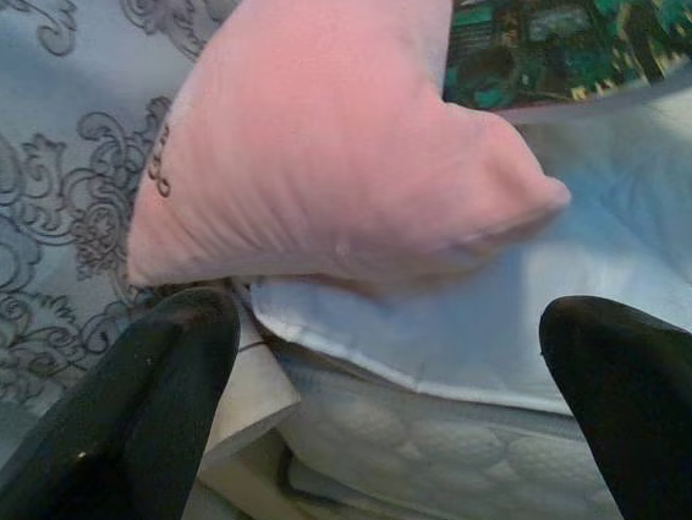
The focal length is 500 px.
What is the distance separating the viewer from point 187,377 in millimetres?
77

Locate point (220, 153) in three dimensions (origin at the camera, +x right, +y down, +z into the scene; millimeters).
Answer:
(-67, -57, 270)

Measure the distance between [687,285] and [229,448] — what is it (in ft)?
1.035

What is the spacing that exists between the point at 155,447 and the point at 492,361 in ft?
0.898

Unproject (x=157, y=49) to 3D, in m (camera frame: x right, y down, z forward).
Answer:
(-0.138, -0.154, 0.368)

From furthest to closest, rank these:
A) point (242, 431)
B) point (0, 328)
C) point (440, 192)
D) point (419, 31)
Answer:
1. point (242, 431)
2. point (0, 328)
3. point (419, 31)
4. point (440, 192)

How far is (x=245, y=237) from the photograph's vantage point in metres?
0.280

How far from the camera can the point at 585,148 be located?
336 millimetres

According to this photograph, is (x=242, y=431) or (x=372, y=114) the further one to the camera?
(x=242, y=431)

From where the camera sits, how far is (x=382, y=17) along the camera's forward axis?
0.266 m

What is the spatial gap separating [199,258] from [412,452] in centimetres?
22.1

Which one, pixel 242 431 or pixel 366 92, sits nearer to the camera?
pixel 366 92

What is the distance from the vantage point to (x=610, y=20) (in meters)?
0.242

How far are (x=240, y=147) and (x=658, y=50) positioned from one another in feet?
0.668

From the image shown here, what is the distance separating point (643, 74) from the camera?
0.731 feet

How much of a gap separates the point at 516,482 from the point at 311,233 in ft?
0.828

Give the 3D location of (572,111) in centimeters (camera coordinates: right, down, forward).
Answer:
(10.9, -7.1, 23.8)

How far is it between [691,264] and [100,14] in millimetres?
399

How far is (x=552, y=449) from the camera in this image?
1.072 ft

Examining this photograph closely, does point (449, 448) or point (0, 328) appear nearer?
point (0, 328)

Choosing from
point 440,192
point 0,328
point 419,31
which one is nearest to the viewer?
point 440,192

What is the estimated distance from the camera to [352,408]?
0.373 metres

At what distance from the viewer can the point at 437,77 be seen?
0.245m
